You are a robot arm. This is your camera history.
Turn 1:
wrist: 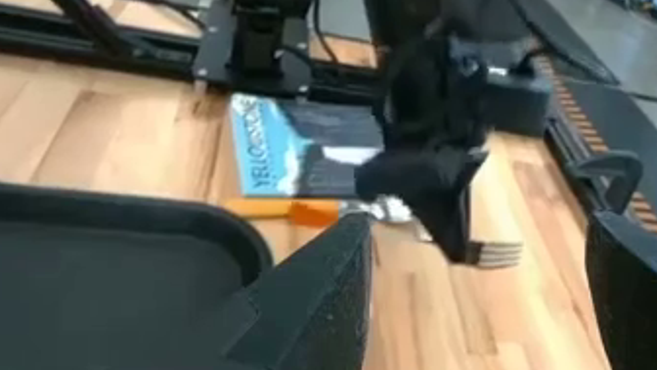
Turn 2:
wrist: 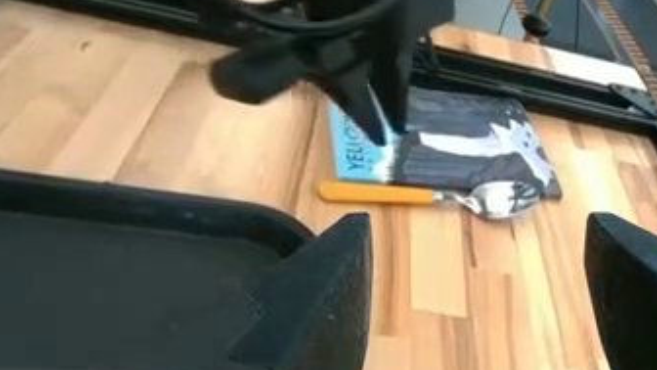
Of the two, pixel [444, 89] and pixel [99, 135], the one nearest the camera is pixel [99, 135].
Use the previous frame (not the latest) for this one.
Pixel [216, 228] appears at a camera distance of 53.6cm.
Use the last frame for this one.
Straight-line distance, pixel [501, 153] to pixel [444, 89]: 11.9cm.
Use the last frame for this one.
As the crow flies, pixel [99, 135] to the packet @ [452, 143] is 31.9cm.
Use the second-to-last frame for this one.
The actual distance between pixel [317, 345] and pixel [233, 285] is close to 44.4cm.
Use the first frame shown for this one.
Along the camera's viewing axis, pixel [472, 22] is 34.3cm out.
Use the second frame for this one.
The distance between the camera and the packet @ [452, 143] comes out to 62.6cm.
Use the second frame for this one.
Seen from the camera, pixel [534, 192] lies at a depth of 58.8cm.
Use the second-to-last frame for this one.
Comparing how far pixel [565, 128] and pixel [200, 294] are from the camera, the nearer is pixel [200, 294].
